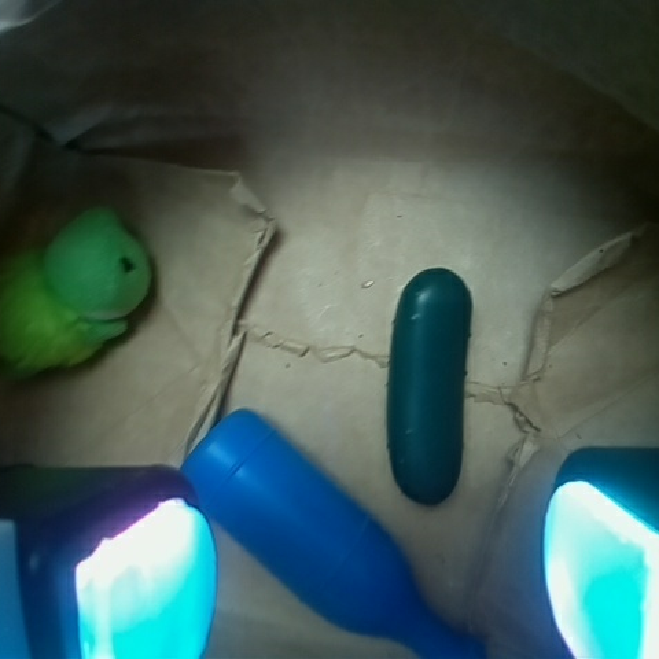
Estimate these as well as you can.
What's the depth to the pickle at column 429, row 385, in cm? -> Roughly 13.7 centimeters
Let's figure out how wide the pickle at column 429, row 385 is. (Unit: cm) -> Roughly 2.4 centimeters
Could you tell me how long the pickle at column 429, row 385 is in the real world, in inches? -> Roughly 2.8 inches
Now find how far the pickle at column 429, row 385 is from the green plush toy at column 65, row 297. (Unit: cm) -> Roughly 12.0 centimeters
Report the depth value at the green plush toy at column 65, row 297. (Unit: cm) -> Roughly 14.3 centimeters
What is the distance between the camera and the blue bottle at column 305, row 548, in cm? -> Roughly 13.0 centimeters
